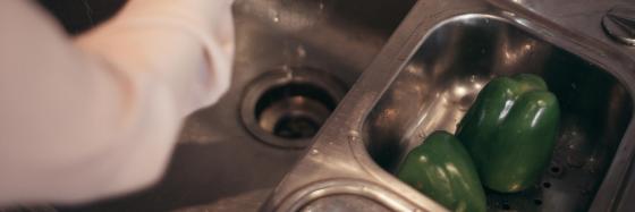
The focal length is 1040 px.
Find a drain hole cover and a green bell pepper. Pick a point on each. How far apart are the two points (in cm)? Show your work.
Drain hole cover: at (289, 106), depth ≈ 108.7 cm
Green bell pepper: at (511, 132), depth ≈ 85.7 cm
Gap across the image ≈ 19.1 cm
Depth gap = 108.7 - 85.7 = 23.0 cm
Distance = √(gap across the image² + depth gap²) = √(19.1² + 23.0²) = 29.9 cm
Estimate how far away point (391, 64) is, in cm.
87.4
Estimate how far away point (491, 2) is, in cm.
91.8
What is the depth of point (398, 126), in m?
0.912
